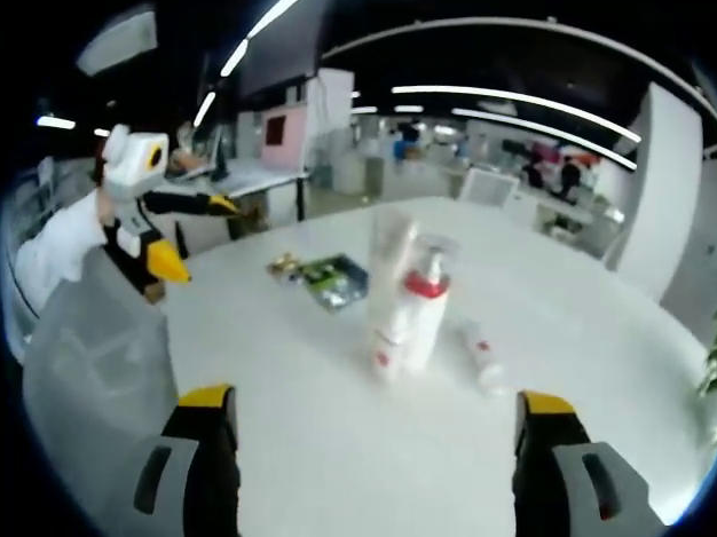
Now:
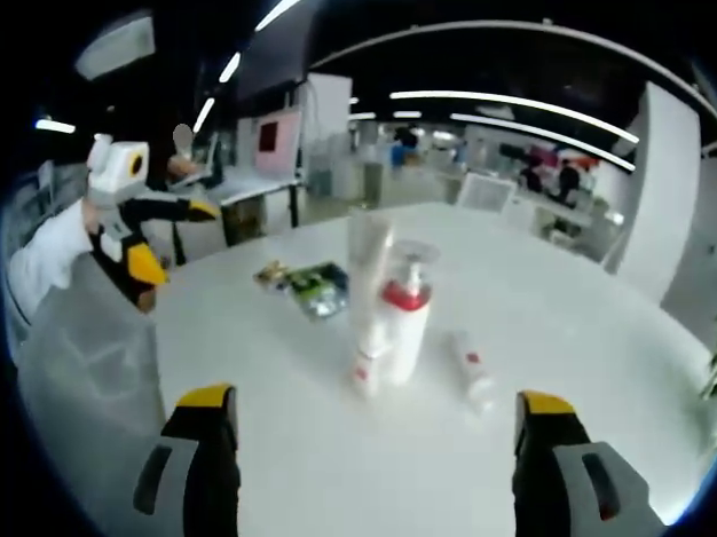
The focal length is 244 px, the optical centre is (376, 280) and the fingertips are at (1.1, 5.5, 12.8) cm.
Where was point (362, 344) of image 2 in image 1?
[385, 330]
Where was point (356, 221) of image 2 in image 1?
[380, 214]
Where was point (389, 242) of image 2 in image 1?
[413, 234]
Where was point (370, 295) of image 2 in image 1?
[392, 284]
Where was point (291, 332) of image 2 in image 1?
[304, 322]
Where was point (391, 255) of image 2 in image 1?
[414, 247]
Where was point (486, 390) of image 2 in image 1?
[495, 377]
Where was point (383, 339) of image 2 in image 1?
[404, 325]
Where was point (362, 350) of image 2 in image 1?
[385, 336]
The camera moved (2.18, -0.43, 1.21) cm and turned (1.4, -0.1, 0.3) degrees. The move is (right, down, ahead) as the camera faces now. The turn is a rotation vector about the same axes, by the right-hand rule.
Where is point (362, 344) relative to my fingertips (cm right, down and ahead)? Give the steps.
In image 1: (385, 330)
Lens distortion: small
With the camera's turn undone = (385, 330) rotated by (-1.4, 0.1, -0.3) degrees = (386, 336)
Shift in x = 386 - 362 = 24 px
Pixels from centre = 386 - 376 = 10 px
Depth = (focal length × move right - pixels from centre × move ahead) / shift = (244 × 2.18 - 10 × 1.21) / 24 = (531.92 - 12.1) / 24 = 519.82 / 24 = 21.7 cm
Right of the camera = (x - centre x) × depth / focal length = (362 - 376) × 21.7 / 244 = -1.2 cm
Down from the camera = (y - centre y) × depth / focal length = (344 - 280) × 21.7 / 244 = 5.7 cm
Offset = (right, down, depth) - fingertips = (-1.2, 5.7, 21.7) - (1.1, 5.5, 12.8) = (-2.3, 0.2, 8.9) cm
Would the fingertips close on that exact spot? no
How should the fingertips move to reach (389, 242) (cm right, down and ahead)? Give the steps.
In image 1: (413, 234)
Lens distortion: small
With the camera's turn undone = (413, 234) rotated by (-1.4, 0.1, -0.3) degrees = (413, 240)
Shift in x = 413 - 389 = 24 px
Pixels from centre = 413 - 376 = 37 px
Depth = (focal length × move right - pixels from centre × move ahead) / shift = (244 × 2.18 - 37 × 1.21) / 24 = (531.92 - 44.77) / 24 = 487.15 / 24 = 20.3 cm
Right of the camera = (x - centre x) × depth / focal length = (389 - 376) × 20.3 / 244 = 1.1 cm
Down from the camera = (y - centre y) × depth / focal length = (242 - 280) × 20.3 / 244 = -3.2 cm
Offset = (right, down, depth) - fingertips = (1.1, -3.2, 20.3) - (1.1, 5.5, 12.8) = (0.0, -8.7, 7.5) cm
Would the fingertips close on that exact spot? no
